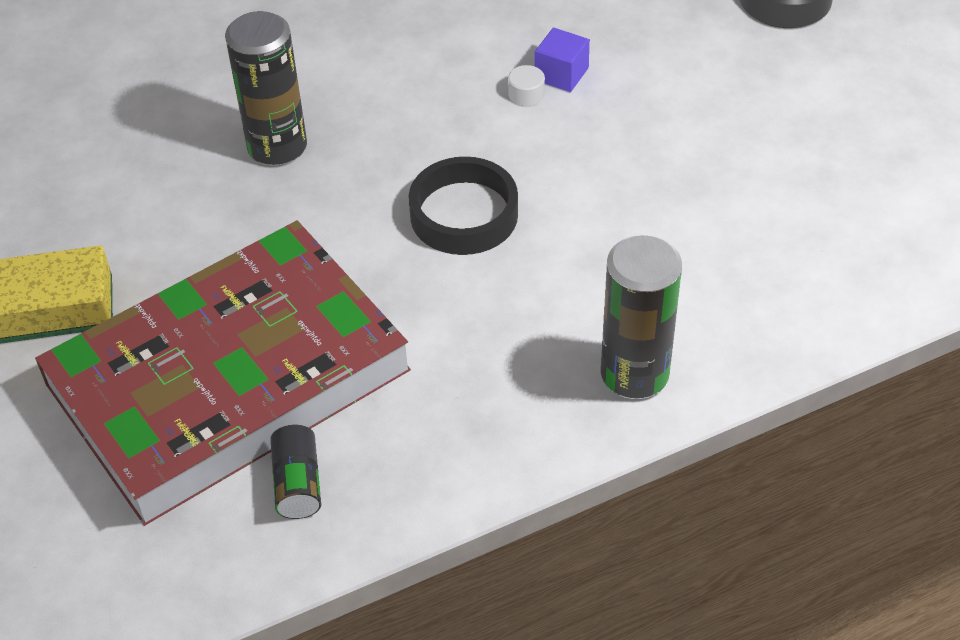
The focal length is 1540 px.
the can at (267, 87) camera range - 1269 mm
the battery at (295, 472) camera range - 1098 mm
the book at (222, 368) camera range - 1156 mm
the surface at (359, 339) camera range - 1171 mm
